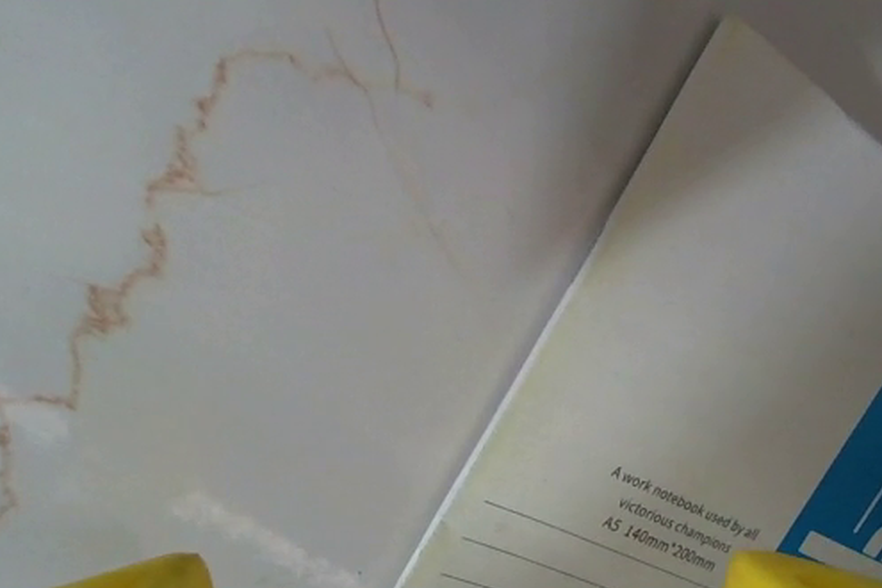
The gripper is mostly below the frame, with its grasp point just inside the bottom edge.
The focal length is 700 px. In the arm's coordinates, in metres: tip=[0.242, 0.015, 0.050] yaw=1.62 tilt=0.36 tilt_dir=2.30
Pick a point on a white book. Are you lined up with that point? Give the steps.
White book: pixel (777, 364)
Where the gripper would land: (411, 469)
Offset right in the picture ≈ 0.077 m
Offset up in the picture ≈ 0.013 m
Picture right, in the arm's axes = (cos(yaw), sin(yaw)) = (cos(1.62), sin(1.62)) = (-0.049, 0.999)
Picture up, in the arm's axes = (-sin(yaw), cos(yaw)) = (-0.999, -0.049)
Move = offset right × picture right + offset up × picture up = 0.077 × (-0.049, 0.999) + 0.013 × (-0.999, -0.049) = (-0.017, 0.076) m
Target = tip + move = (0.242, 0.015) + (-0.017, 0.076) = (0.225, 0.091) m
Length of the move = √((-0.017)² + 0.076²) = 0.078 m
Lined up (within 0.02 m)? 0.078 ≥ 0.02, so no
